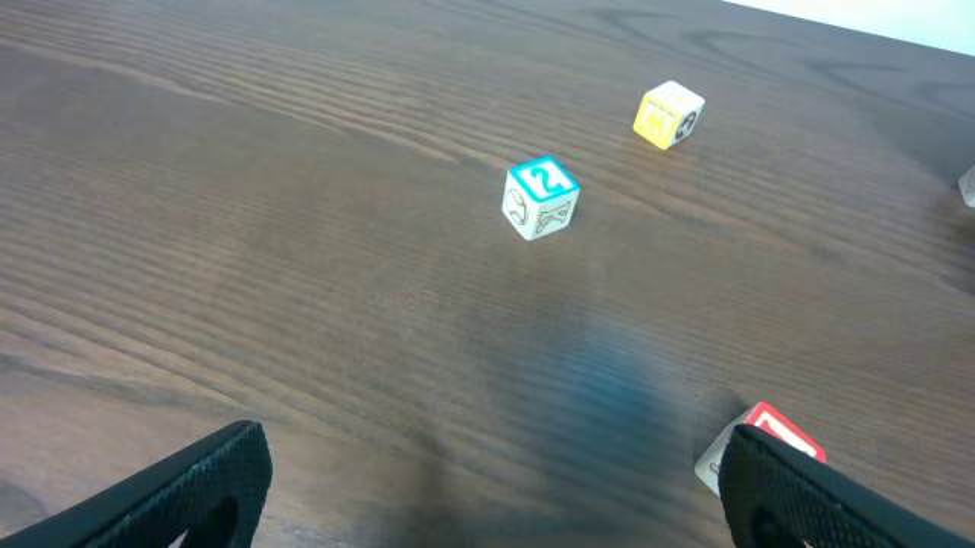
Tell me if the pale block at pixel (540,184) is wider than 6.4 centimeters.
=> no
